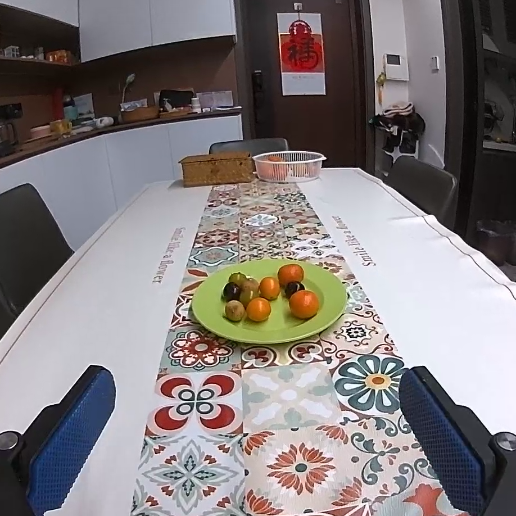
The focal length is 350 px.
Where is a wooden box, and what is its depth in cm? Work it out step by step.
Pixel: (221, 168)
Opposite edges: (183, 171), (252, 166)
Apparent size = sqrt((252 - 183)^2 + (171 - 166)^2) = 69 px
Real size: about 25.4 cm
Depth = focal length * real size / apparent size = 350 * 25.4 / 69 = 128.8 cm
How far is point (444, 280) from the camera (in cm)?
53.1
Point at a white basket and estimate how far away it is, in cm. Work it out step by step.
Pixel: (271, 166)
Opposite edges: (255, 166), (321, 166)
Apparent size = 321 - 255 = 66 px
Real size: about 23.9 cm
Depth = focal length * real size / apparent size = 350 * 23.9 / 66 = 126.7 cm
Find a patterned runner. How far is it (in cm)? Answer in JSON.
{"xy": [290, 493], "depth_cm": 24.7}
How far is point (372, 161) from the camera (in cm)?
243.6
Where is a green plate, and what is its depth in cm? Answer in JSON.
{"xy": [281, 328], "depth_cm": 44.6}
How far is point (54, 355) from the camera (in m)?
0.422
